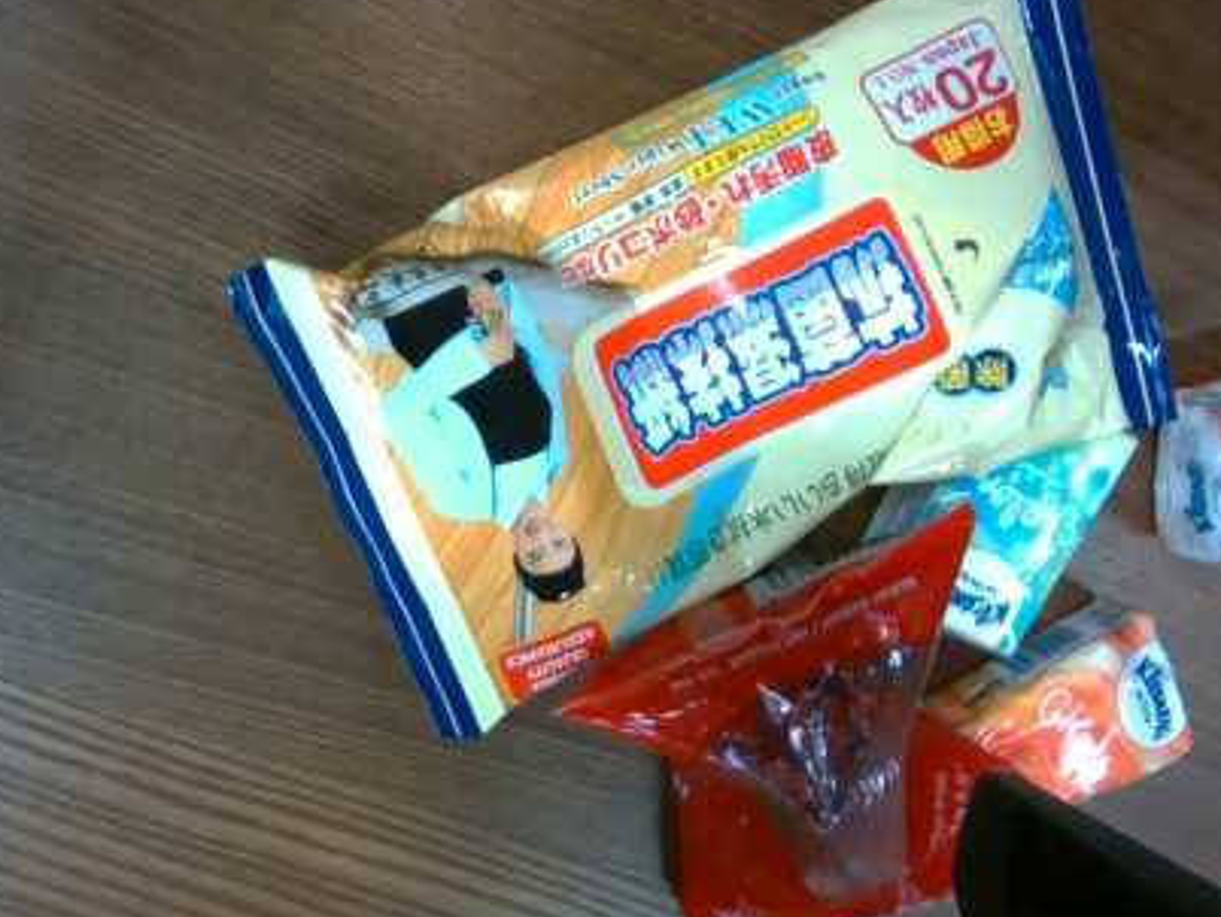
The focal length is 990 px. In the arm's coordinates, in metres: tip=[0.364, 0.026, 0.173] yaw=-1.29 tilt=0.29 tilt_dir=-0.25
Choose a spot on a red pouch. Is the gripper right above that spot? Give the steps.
Red pouch: pixel (763, 690)
Spot straight below the gripper: (371, 490)
Offset right in the picture ≈ 0.093 m
Offset up in the picture ≈ -0.046 m
Picture right, in the arm's axes = (cos(yaw), sin(yaw)) = (cos(-1.29), sin(-1.29)) = (0.277, -0.961)
Picture up, in the arm's axes = (-sin(yaw), cos(yaw)) = (0.961, 0.277)
Move = offset right * picture right + offset up * picture up = 0.093 * (0.277, -0.961) + (-0.046) * (0.961, 0.277) = (-0.018, -0.102) m
New position = tip + move = (0.364, 0.026) + (-0.018, -0.102) = (0.346, -0.076) m
Length of the move = sqrt((-0.018)^2 + (-0.102)^2) = 0.104 m
Lined up (within 0.02 m)? 0.104 >= 0.02, so no
